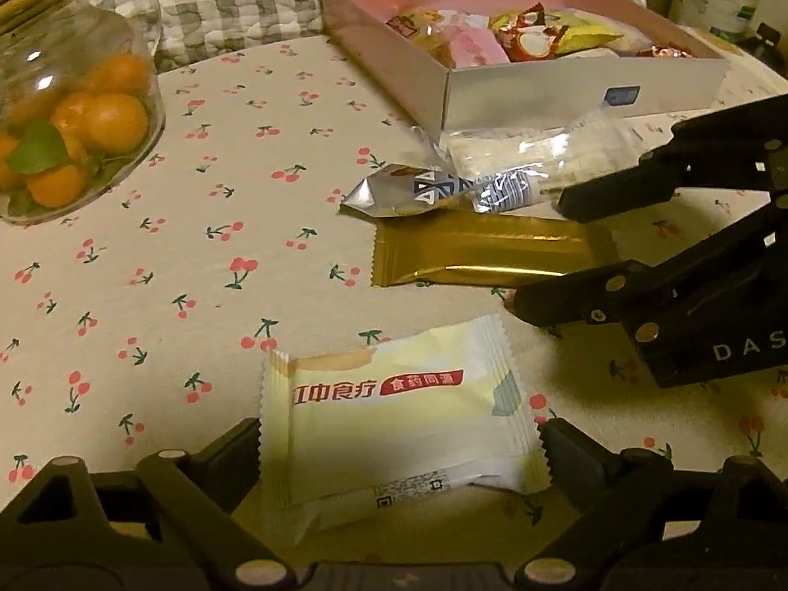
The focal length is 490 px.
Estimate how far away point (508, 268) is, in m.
0.19
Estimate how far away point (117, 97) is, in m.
0.23
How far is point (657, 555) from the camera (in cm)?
5.7
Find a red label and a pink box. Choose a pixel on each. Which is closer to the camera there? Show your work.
Red label: at (414, 380), depth ≈ 15.8 cm
Pink box: at (538, 95), depth ≈ 23.4 cm
Comparison: 15.8 < 23.4
Closer: red label
